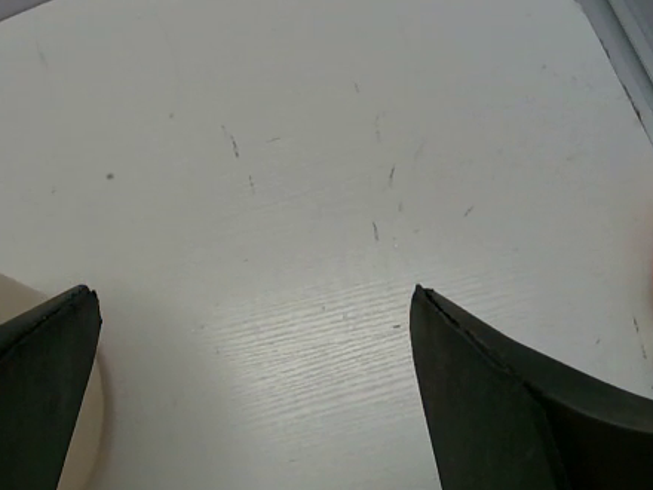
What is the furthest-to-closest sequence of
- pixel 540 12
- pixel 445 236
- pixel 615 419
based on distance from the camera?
pixel 540 12 → pixel 445 236 → pixel 615 419

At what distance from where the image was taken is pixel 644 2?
1.452 feet

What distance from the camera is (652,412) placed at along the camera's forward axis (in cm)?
7.9

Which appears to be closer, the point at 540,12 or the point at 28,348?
the point at 28,348

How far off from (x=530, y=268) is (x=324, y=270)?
0.447 ft

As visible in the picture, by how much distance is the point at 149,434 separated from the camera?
0.404 m

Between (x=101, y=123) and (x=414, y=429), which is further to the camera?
(x=101, y=123)

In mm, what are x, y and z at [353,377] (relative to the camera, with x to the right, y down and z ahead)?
(18, 88, 388)

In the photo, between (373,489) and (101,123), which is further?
(101,123)

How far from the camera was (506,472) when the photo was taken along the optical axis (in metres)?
0.091

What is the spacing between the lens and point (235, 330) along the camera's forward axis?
41.4 cm

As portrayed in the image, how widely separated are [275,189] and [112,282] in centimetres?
14.8

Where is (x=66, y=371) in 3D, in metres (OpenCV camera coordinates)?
(-0.057, 0.028, 0.124)

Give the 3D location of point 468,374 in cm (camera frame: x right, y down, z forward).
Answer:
(2.6, 2.4, 10.8)

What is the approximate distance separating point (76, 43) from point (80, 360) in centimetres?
48.6

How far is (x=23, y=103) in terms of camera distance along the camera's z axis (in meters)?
0.521

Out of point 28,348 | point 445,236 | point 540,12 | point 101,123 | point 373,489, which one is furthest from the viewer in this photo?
point 101,123

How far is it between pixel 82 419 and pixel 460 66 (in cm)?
36.9

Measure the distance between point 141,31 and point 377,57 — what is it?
22.2cm

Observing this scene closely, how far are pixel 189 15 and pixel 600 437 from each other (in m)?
0.521

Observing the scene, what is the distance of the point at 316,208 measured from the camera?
0.430m

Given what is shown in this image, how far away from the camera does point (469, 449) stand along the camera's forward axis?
10.8cm

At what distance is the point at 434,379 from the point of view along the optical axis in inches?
5.16
